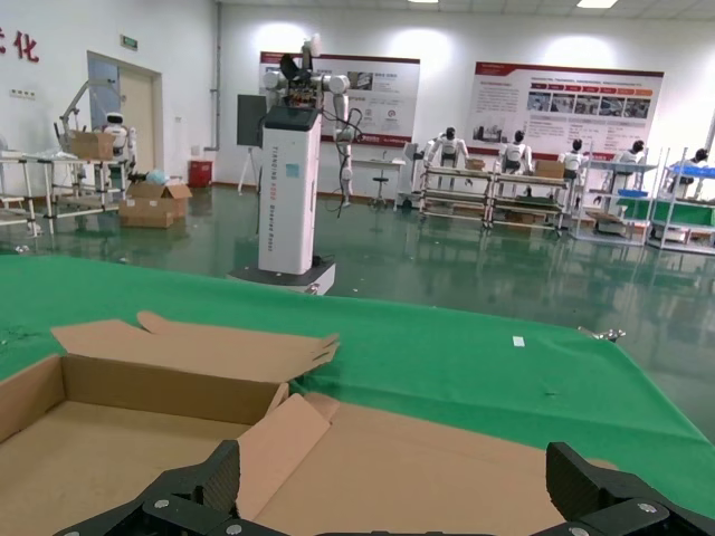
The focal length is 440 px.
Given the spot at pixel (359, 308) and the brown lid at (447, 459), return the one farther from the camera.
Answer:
spot at pixel (359, 308)
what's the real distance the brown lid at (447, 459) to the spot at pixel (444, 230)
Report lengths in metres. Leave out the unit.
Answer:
5.2
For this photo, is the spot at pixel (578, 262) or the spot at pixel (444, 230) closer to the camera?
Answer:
spot at pixel (578, 262)
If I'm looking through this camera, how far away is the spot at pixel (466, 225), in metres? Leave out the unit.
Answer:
5.9
